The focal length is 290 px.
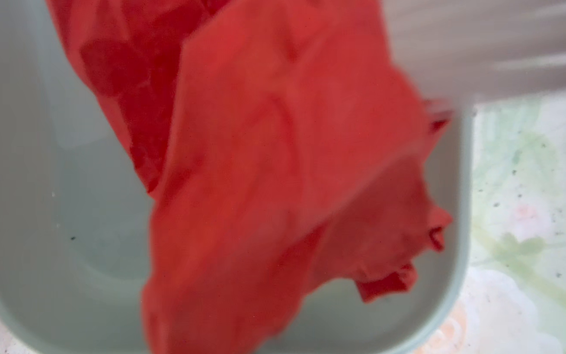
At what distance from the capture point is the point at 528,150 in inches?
6.10

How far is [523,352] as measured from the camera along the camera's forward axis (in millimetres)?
165

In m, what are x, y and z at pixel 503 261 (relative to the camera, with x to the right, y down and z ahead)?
(0.098, 0.036, 0.159)

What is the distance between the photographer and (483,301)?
6.29 inches

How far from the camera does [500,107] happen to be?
0.152 m

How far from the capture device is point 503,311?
16.1cm

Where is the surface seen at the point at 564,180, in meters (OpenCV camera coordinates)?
(0.120, 0.001, 0.158)

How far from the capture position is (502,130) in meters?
0.153

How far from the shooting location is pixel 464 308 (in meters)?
0.159

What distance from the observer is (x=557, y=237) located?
0.526 ft

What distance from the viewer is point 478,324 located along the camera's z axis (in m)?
0.161
